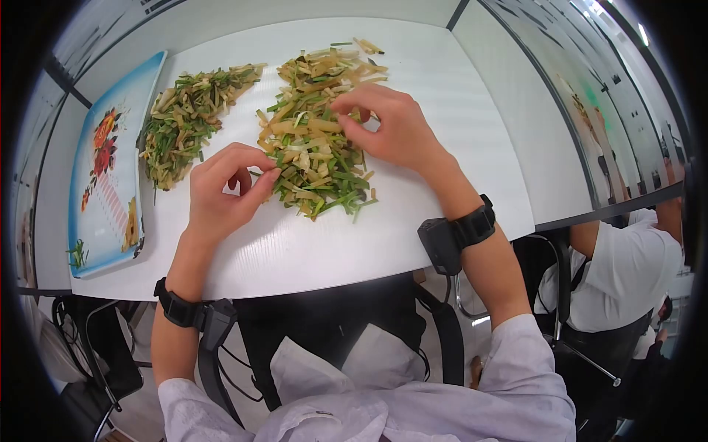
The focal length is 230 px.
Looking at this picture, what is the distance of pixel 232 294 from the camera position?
9.24 inches

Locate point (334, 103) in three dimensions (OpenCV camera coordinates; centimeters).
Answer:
(-2.2, -12.3, 22.4)

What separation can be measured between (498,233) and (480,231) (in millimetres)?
30

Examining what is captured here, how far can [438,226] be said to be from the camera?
0.780ft

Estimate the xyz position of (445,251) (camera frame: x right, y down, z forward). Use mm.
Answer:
(103, 41, 243)

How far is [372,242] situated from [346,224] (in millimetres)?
38

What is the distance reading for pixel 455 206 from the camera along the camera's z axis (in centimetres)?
23.8

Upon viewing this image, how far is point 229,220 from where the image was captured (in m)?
0.199

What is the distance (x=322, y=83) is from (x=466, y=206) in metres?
0.245

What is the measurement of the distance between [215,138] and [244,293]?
8.46 inches

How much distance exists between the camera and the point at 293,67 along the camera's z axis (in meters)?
0.274

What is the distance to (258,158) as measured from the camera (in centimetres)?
18.5

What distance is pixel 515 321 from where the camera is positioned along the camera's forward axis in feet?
0.687

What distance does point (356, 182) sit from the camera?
264 mm

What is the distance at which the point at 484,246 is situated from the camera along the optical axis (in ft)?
0.751

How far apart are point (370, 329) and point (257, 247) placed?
11.03 inches

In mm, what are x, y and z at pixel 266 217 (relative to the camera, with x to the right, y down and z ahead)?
(-105, 2, 255)
